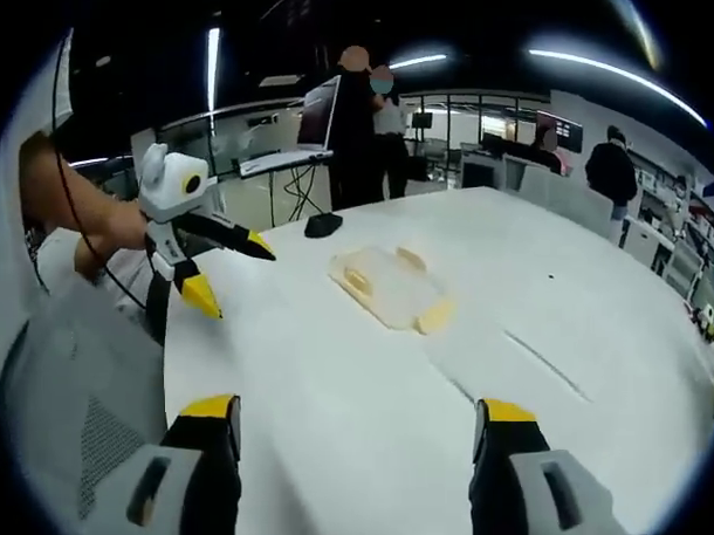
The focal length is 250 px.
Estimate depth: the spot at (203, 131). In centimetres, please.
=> Maybe 375.5 centimetres.
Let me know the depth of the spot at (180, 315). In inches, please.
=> Roughly 11.7 inches.
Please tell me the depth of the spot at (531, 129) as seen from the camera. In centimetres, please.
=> About 309.4 centimetres.
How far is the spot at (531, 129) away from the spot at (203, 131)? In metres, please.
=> Close to 6.307 metres.
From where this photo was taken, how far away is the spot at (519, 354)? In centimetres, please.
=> 22.0 centimetres from the camera.
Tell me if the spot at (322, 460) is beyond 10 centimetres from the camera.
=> Yes
